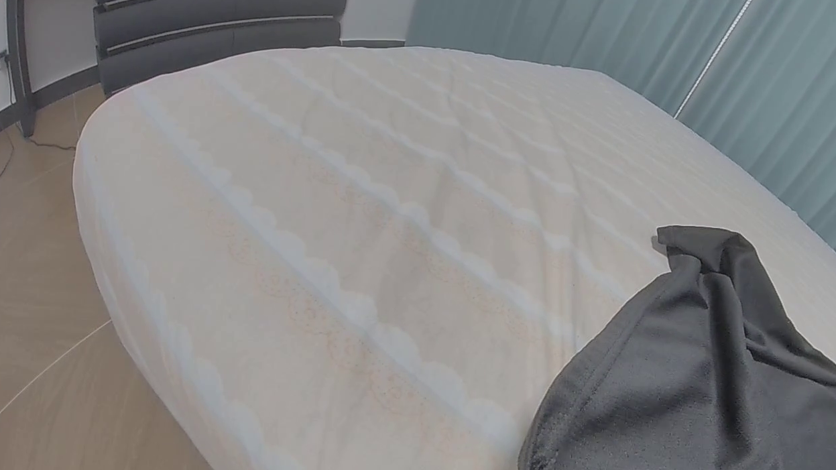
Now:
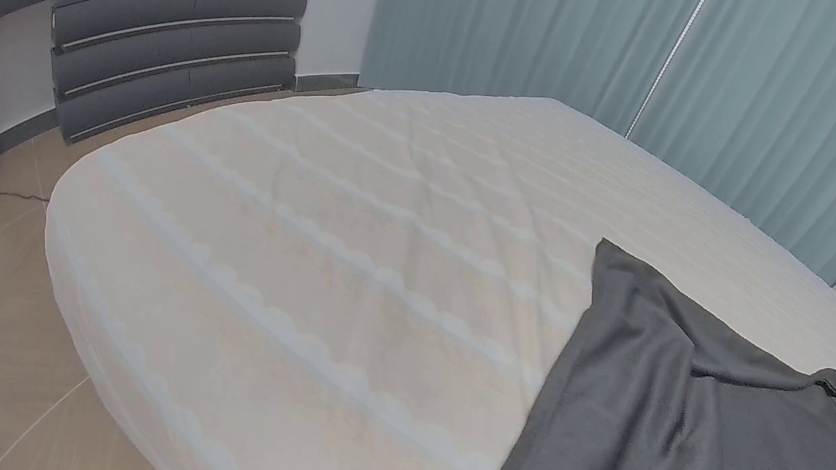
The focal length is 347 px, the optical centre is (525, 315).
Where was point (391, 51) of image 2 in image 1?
[437, 20]
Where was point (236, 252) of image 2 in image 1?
[257, 177]
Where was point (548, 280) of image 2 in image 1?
[584, 235]
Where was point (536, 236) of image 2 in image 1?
[575, 192]
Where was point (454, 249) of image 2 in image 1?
[486, 193]
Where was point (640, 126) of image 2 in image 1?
[689, 109]
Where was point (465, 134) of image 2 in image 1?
[508, 92]
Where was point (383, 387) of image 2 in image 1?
[392, 320]
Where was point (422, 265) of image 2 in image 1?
[451, 204]
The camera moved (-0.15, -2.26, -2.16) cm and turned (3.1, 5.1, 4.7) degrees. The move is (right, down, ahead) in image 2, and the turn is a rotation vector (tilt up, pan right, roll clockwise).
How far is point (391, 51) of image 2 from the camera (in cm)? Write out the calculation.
Match in image 1: (437, 20)
Lens distortion: too large to triangulate
Depth ≈ 164.0 cm
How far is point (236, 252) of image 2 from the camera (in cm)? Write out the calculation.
Match in image 1: (257, 177)
Lens distortion: too large to triangulate
Depth ≈ 19.3 cm
